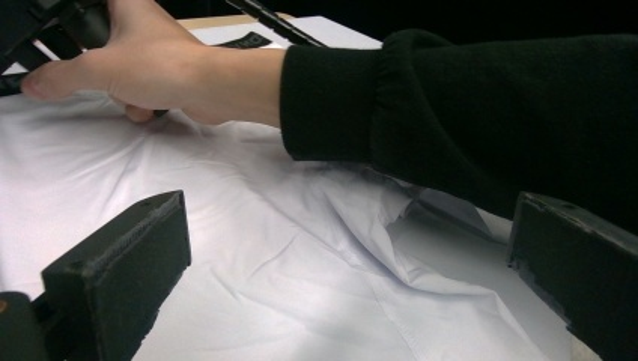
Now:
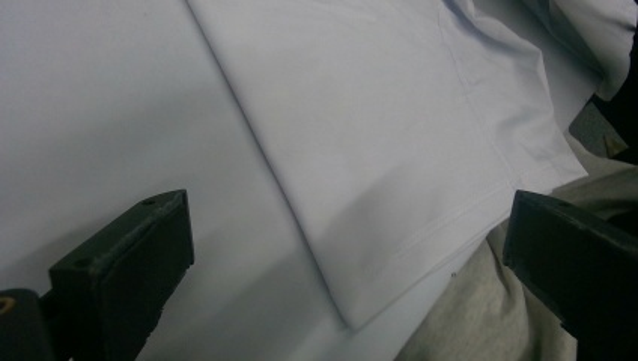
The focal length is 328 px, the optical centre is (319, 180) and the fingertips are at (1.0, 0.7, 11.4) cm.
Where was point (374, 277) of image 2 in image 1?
out of view
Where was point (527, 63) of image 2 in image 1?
[489, 308]
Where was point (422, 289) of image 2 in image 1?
out of view
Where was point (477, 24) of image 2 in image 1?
[417, 287]
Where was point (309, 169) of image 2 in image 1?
out of view
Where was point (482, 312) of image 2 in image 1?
out of view
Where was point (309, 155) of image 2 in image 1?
out of view
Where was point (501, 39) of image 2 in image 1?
[448, 292]
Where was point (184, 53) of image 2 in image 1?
out of view
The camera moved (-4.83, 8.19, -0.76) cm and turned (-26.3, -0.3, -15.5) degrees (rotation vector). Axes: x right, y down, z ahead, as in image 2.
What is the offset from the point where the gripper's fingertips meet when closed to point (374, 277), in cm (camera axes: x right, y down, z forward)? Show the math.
Same point in image 1: out of view, so can't triangulate
Depth ~ 13.0 cm
Right of the camera = (x - centre x) * depth / focal length = (374 - 319) * 13.0 / 328 = 2.2 cm
Down from the camera = (y - centre y) * depth / focal length = (277 - 180) * 13.0 / 328 = 3.8 cm
Offset = (right, down, depth) - fingertips = (2.2, 3.8, 13.0) - (1.0, 0.7, 11.4) = (1.2, 3.1, 1.6) cm
Would the fingertips close on that exact spot? no
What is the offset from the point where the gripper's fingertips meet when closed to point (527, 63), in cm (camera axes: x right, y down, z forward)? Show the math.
Same point in image 1: (489, 308)
Lens distortion: small
Corrected for the turn = (489, 308) rotated by (26.3, 0.3, 15.5) degrees = (458, 190)
Disparity in y = 190 - 63 = 127 px
Pixels from centre = 190 - 180 = 10 px
Depth = (focal length * move down - pixels from centre * move ahead) / disparity = (328 * 8.19 - 10 * (-0.76)) / 127 = (2686.32 - (-7.6)) / 127 = 2693.92 / 127 = 21.2 cm
Right of the camera ~ 13.6 cm
Down from the camera ~ -7.7 cm
Offset = (right, down, depth) - fingertips = (13.6, -7.7, 21.2) - (1.0, 0.7, 11.4) = (12.6, -8.4, 9.8) cm
Would the fingertips close on that exact spot? no
